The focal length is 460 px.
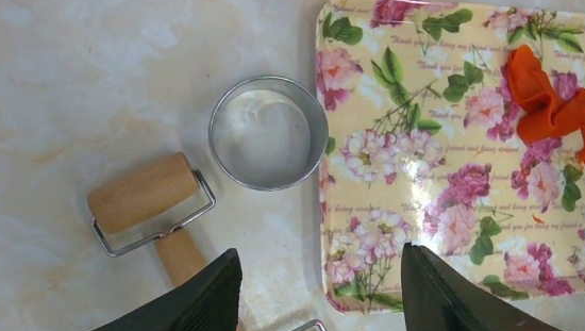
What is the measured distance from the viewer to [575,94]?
34.7cm

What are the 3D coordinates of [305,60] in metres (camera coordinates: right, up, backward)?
(0.010, 0.071, -0.318)

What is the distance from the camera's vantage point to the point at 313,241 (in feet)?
1.03

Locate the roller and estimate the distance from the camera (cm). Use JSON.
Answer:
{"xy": [144, 189], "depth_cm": 27.0}

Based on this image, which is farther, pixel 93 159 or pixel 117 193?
pixel 93 159

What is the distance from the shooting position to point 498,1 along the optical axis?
34.6 centimetres

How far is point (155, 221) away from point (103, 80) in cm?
9.3

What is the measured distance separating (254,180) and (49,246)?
130 mm

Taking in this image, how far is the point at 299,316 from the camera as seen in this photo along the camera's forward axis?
1.014 feet

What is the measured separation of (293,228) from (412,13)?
171 mm

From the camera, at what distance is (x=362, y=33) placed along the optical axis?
12.73 inches

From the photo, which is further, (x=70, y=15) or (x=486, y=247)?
(x=486, y=247)

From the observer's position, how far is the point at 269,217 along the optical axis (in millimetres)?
309

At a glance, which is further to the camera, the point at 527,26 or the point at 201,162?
the point at 527,26

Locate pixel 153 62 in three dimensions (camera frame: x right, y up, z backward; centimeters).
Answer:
(-8.7, 6.4, -30.1)

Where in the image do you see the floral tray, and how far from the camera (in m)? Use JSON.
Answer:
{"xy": [507, 251], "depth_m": 0.334}

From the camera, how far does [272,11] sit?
315 mm

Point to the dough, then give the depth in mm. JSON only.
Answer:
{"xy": [551, 108], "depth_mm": 316}

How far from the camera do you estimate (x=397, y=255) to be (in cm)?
31.9

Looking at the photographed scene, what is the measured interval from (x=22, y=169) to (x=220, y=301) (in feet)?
0.75
